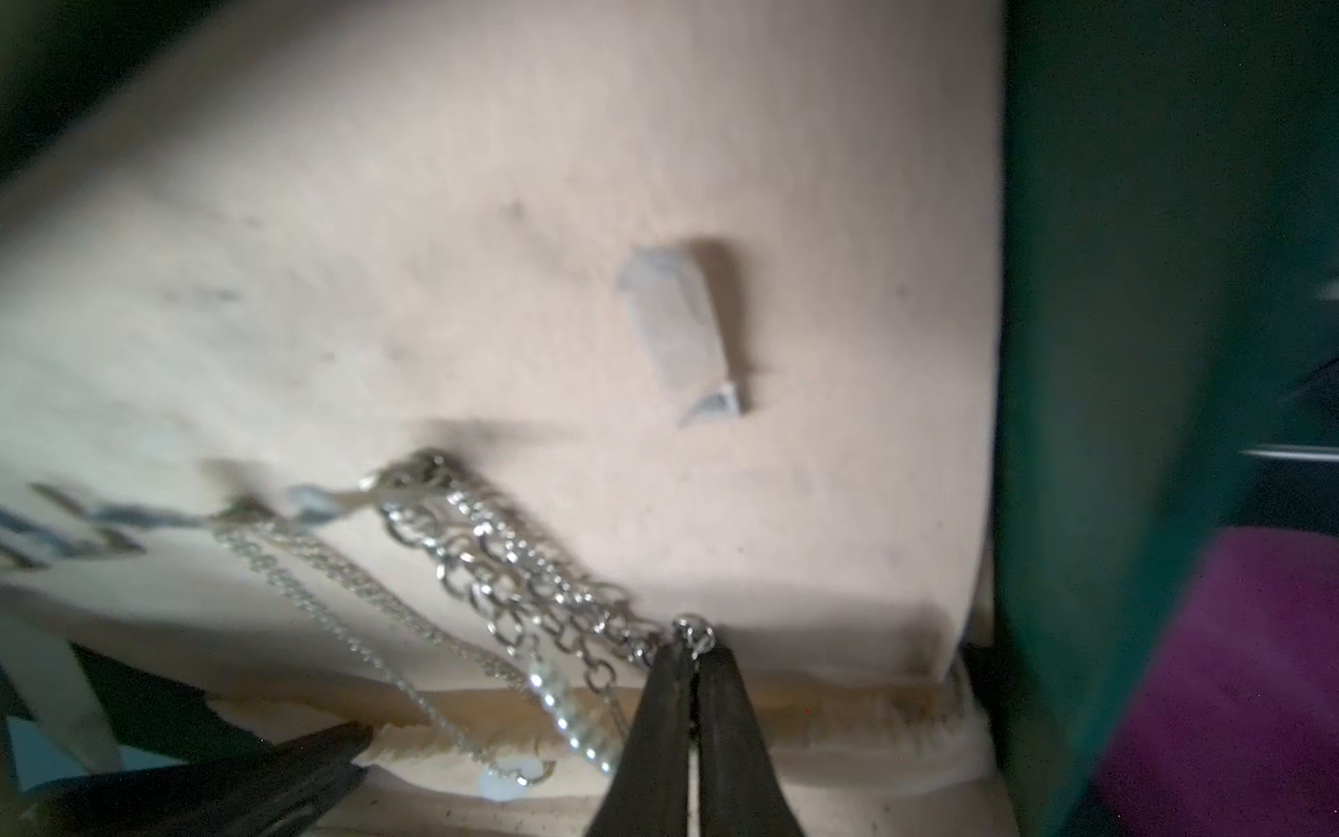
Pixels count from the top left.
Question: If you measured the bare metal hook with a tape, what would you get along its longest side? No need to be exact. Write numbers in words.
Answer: two centimetres

